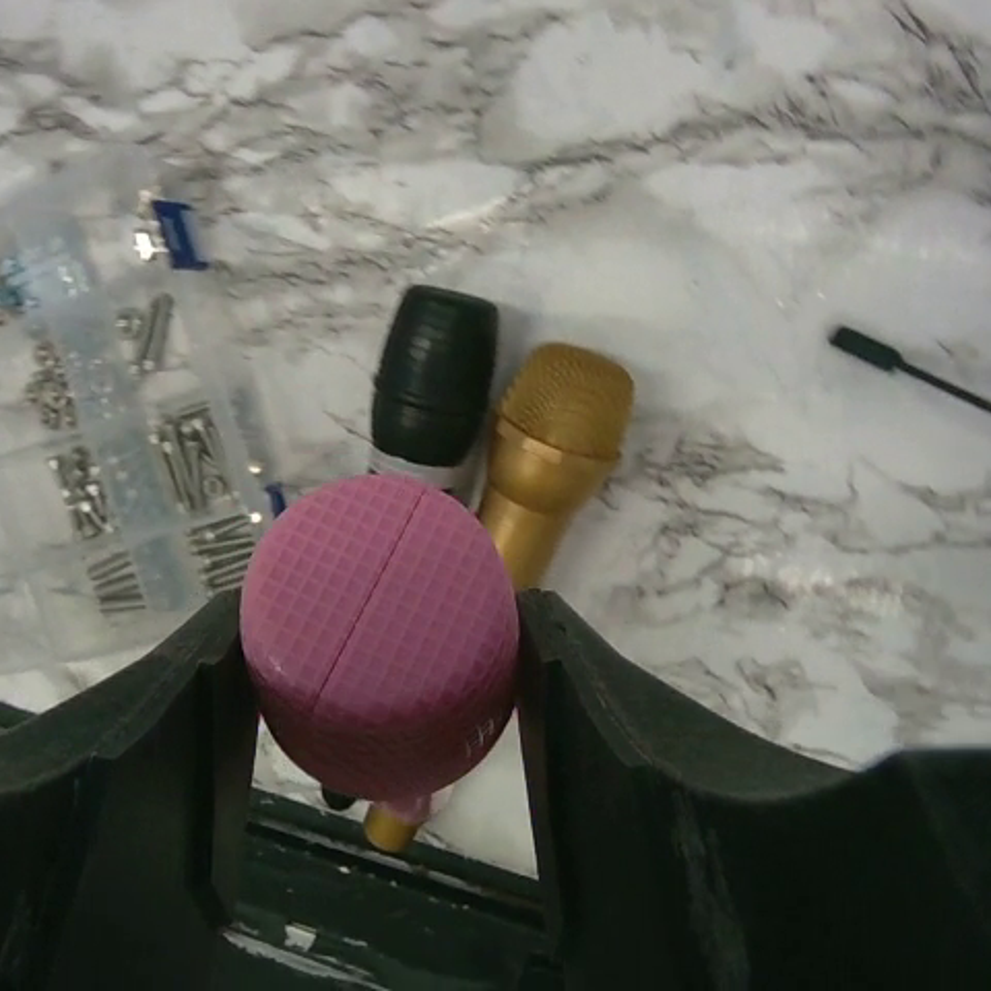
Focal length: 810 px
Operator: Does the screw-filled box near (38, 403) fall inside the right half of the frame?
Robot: No
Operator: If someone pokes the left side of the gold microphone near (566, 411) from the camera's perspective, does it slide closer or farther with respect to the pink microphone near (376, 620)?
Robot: Farther
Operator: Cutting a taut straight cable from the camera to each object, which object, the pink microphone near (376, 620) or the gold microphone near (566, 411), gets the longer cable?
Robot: The gold microphone
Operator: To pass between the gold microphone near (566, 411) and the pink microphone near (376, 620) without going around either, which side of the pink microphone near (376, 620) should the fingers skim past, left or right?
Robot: Right
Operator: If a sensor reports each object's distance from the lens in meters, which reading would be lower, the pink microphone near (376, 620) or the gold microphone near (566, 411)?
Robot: The pink microphone
